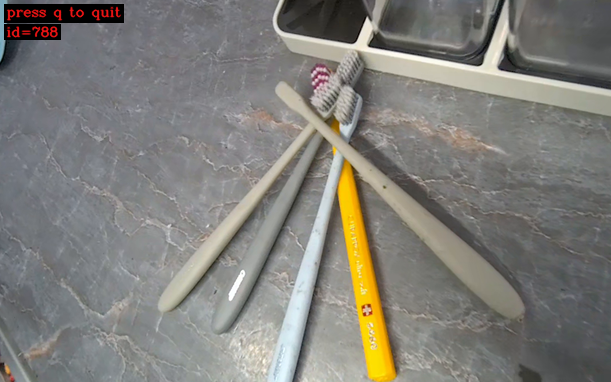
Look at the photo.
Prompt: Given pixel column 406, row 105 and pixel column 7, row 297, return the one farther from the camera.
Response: Pixel column 7, row 297

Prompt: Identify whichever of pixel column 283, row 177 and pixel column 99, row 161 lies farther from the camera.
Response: Pixel column 99, row 161

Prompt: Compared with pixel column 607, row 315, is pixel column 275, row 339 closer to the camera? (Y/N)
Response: N

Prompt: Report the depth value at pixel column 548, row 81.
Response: 18.3cm

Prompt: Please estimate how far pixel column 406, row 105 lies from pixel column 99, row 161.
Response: 25.8cm

